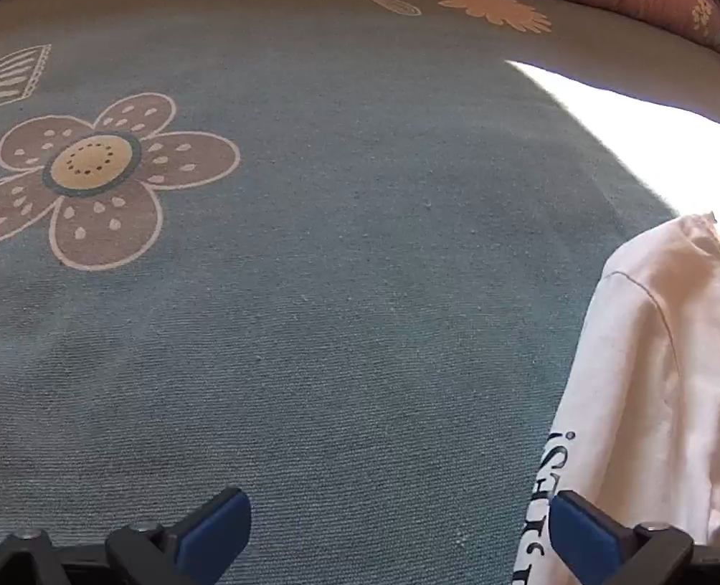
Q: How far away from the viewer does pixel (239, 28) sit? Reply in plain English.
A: Approximately 42.1 cm.
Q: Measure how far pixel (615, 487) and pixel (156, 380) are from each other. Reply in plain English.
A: 18.4 cm
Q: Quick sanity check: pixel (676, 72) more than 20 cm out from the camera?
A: Yes.
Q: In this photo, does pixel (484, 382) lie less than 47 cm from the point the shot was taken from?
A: Yes.
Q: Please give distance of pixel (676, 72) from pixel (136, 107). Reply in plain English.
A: About 60.0 cm, straight-line.
